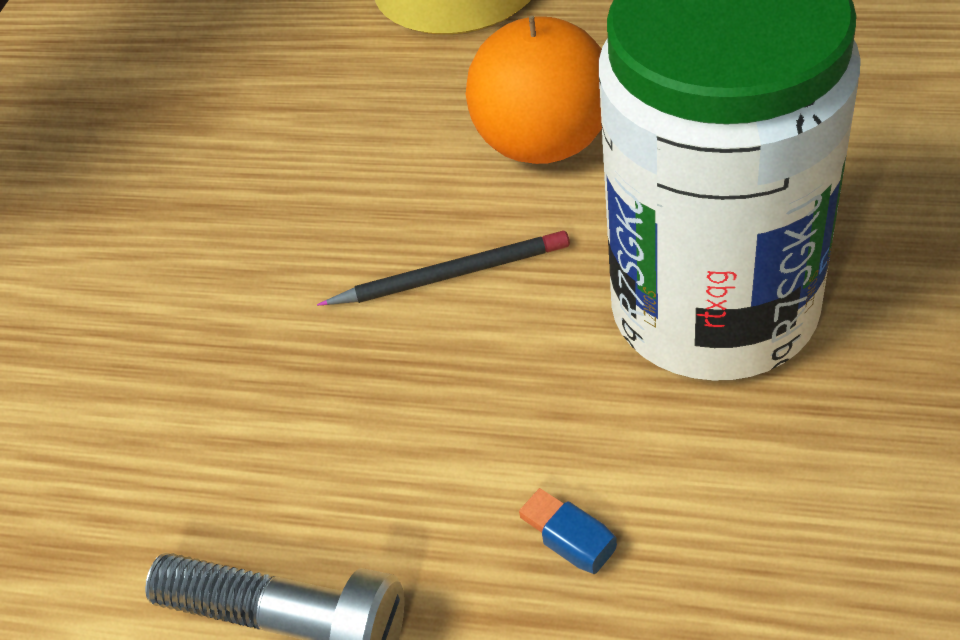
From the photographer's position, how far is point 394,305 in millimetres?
527

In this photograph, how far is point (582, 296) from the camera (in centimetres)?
51.7

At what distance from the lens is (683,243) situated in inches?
16.34

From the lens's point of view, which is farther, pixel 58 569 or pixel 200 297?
pixel 200 297

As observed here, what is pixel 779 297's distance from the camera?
0.437 meters

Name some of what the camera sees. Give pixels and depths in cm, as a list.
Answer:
- plug (570,531): 42.8 cm
- bolt (279,600): 40.8 cm

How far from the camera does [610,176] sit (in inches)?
16.85

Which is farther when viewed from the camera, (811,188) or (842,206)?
(842,206)

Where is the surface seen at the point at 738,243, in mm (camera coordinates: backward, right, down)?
(-409, 91, -27)

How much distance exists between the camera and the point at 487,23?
64.3cm

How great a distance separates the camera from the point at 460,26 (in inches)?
25.21

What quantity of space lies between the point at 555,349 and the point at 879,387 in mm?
133

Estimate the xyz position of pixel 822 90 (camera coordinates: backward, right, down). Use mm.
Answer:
(-372, 110, -74)

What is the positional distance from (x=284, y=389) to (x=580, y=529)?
15.1cm

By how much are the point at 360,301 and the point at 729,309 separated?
0.173 m

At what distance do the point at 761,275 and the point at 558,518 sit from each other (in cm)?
11.7

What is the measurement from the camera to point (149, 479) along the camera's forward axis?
19.00 inches
